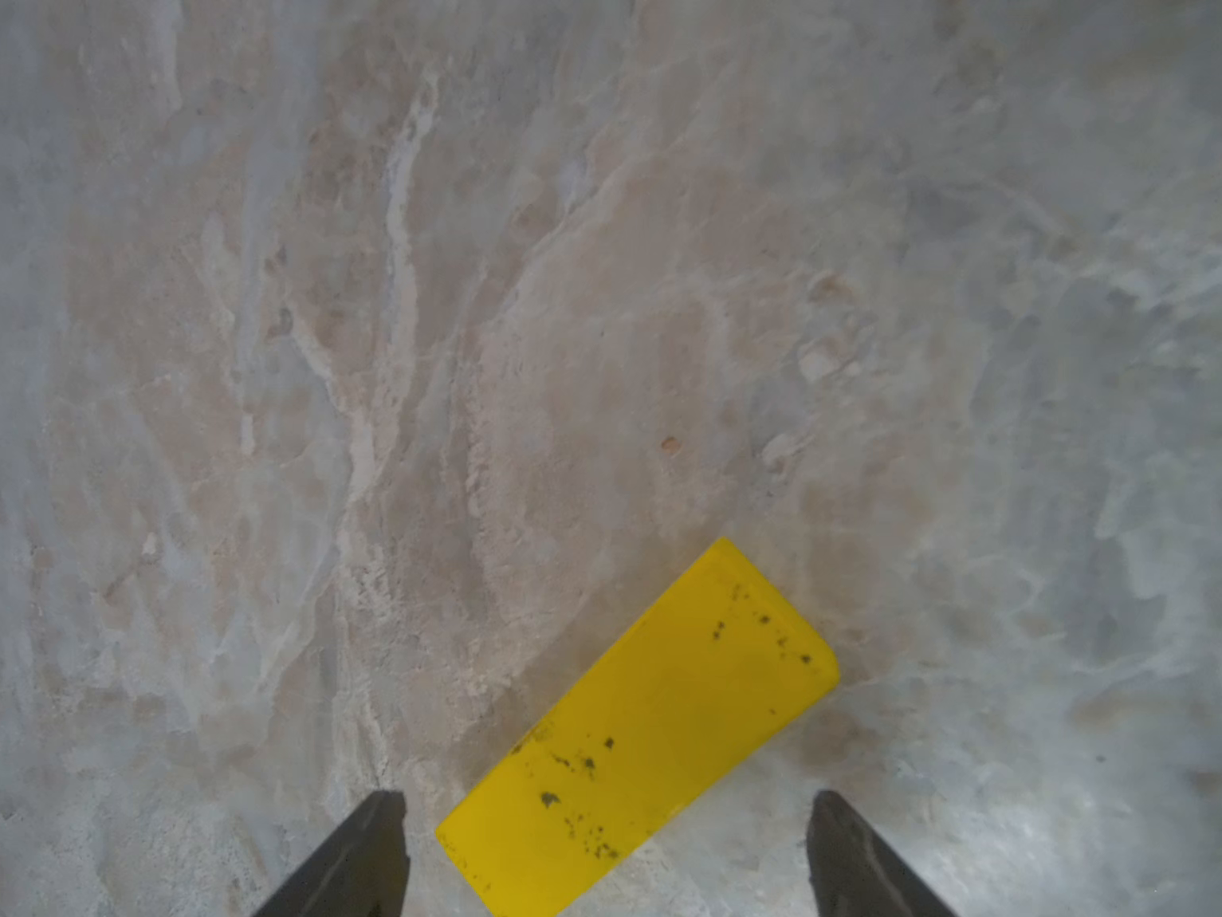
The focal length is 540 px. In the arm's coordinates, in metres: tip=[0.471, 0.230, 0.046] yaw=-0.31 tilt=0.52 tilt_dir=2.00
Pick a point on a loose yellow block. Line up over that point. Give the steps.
Loose yellow block: at (636, 736)
Where the gripper would land: (624, 778)
Gap right in the image ≈ 0.001 m
Gap up in the image ≈ 0.009 m
Image right, in the arm's axes = (cos(yaw), sin(yaw)) = (cos(-0.31), sin(-0.31)) = (0.952, -0.305)
Image up, in the arm's axes = (-sin(yaw), cos(yaw)) = (0.305, 0.952)
Move = gap right × image right + gap up × image up = 0.001 × (0.952, -0.305) + 0.009 × (0.305, 0.952) = (0.004, 0.008) m
Target = tip + move = (0.471, 0.230) + (0.004, 0.008) = (0.475, 0.238) m
Distance to move = √(0.004² + 0.008²) = 0.009 m
Lined up already (within 0.02 m)? 0.009 < 0.02, so yes
